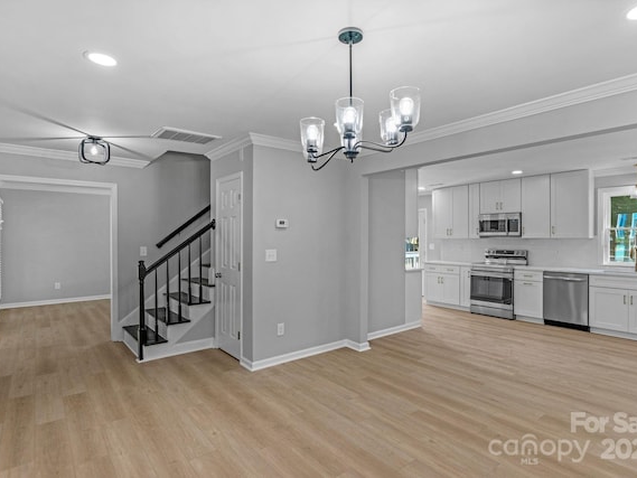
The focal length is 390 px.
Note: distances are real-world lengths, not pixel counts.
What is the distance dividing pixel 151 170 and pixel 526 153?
503 centimetres

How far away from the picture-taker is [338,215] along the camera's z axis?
4.85m

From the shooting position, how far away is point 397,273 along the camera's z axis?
219 inches

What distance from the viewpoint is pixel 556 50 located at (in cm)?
221

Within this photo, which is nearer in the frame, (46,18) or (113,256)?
(46,18)

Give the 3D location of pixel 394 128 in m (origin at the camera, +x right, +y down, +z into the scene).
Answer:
(0.41, -0.60, 2.09)

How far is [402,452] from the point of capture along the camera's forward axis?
2545mm

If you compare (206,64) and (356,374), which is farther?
(356,374)

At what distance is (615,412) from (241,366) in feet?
11.2

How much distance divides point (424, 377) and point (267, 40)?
129 inches

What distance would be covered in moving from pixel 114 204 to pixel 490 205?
607cm

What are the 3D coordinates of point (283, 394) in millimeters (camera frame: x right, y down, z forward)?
(-308, 1391, 3493)

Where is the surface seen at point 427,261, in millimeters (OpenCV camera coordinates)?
(2209, 455, 7857)

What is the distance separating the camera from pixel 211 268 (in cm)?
505

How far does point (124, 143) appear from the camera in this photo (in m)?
4.48

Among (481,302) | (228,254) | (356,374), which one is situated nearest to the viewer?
(356,374)

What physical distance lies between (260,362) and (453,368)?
6.74 feet

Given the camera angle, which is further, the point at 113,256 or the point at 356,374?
the point at 113,256

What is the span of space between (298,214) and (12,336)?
178 inches

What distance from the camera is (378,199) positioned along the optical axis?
17.4 feet

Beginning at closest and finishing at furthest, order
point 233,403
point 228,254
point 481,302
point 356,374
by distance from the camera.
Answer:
1. point 233,403
2. point 356,374
3. point 228,254
4. point 481,302

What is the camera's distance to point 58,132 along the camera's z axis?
397cm

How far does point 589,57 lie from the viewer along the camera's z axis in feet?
7.49
